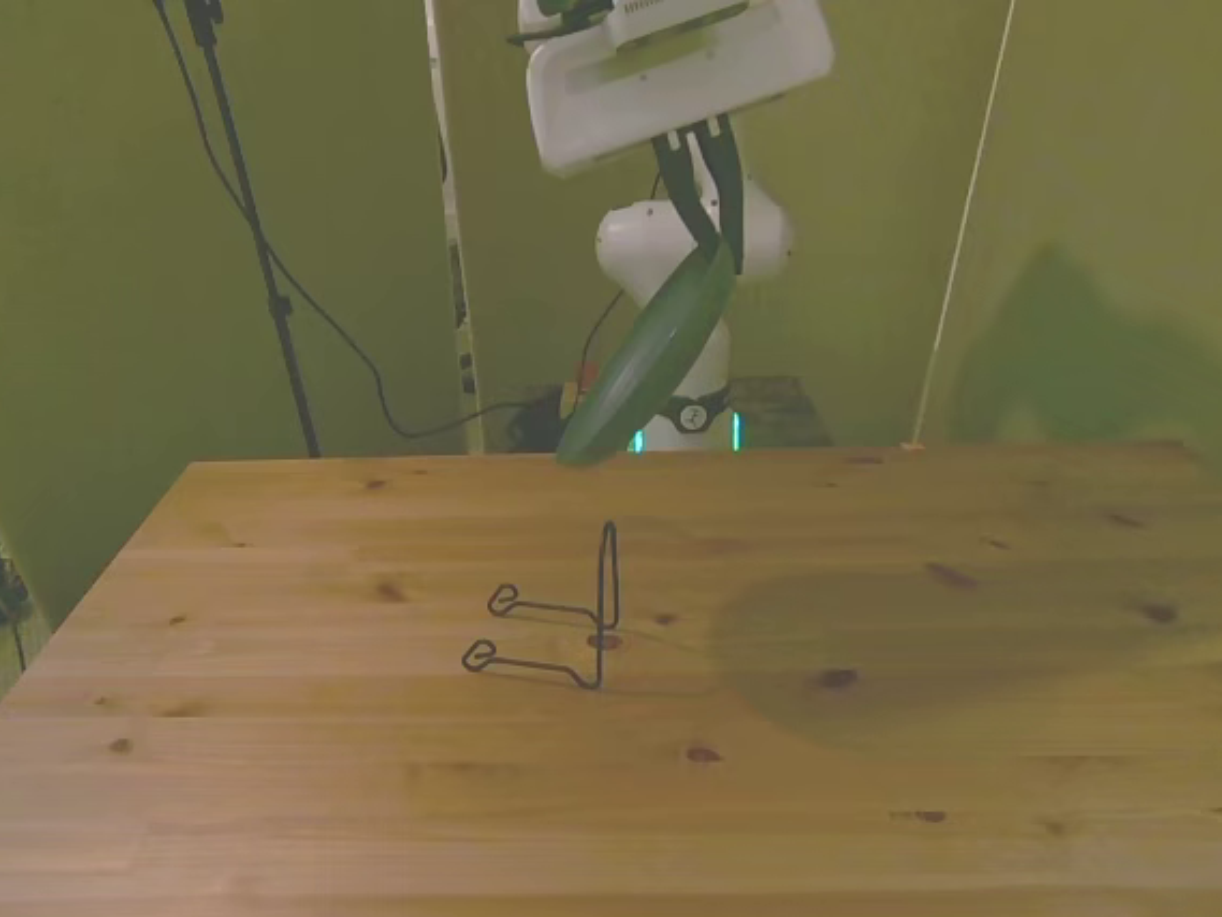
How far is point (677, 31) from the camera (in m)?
0.534
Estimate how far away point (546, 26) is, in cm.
52.5
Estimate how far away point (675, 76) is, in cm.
53.6
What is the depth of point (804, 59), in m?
0.533
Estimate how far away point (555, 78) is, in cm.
53.7
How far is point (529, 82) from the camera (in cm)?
53.4
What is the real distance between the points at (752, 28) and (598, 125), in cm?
11.3
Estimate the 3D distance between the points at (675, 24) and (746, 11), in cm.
4.5
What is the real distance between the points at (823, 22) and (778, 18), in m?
0.029
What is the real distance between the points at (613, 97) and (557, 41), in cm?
4.8
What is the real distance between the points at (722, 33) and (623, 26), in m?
0.063
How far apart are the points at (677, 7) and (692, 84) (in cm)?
4.4
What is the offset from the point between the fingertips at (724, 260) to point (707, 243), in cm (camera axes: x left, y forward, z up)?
1.4, -1.3, 0.8
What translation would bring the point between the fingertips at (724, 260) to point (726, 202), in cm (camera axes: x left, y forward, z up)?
0.2, -1.7, 3.3
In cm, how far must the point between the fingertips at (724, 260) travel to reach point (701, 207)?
4.0
